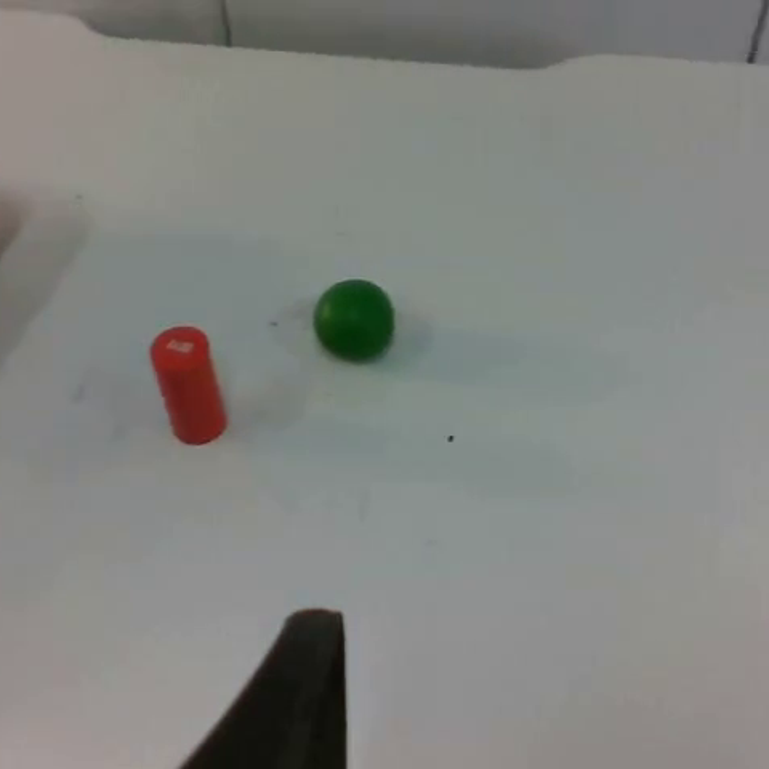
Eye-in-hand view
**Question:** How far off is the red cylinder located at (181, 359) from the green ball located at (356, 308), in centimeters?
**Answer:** Roughly 10.1 centimeters in a straight line.

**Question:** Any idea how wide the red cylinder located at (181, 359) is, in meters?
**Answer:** roughly 0.026 meters

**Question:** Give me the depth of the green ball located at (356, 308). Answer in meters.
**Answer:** Estimated at 0.514 meters.

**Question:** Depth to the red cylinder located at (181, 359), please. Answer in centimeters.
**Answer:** The red cylinder located at (181, 359) sits about 46.3 centimeters away.

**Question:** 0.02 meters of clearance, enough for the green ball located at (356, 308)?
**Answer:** no

